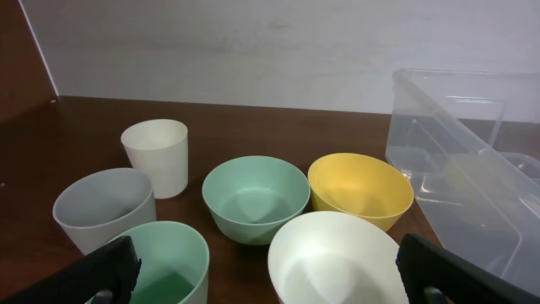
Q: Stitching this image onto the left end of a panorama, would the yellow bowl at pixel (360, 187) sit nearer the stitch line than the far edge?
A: yes
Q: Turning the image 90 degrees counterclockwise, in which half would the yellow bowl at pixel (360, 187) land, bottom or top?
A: top
